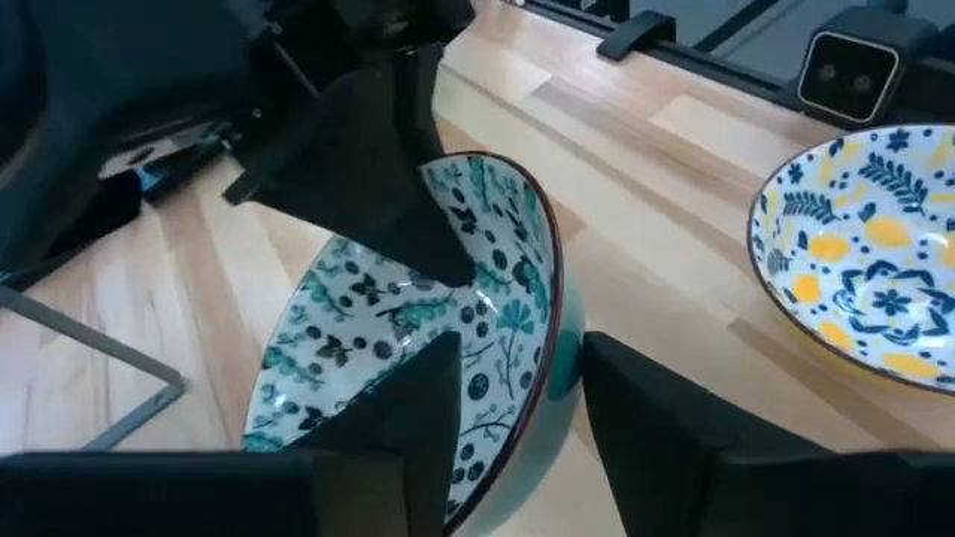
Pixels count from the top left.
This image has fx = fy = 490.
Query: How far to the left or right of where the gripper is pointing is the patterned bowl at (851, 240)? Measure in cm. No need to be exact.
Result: 16 cm to the right.
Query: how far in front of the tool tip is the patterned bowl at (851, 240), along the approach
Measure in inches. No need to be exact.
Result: 5 in.
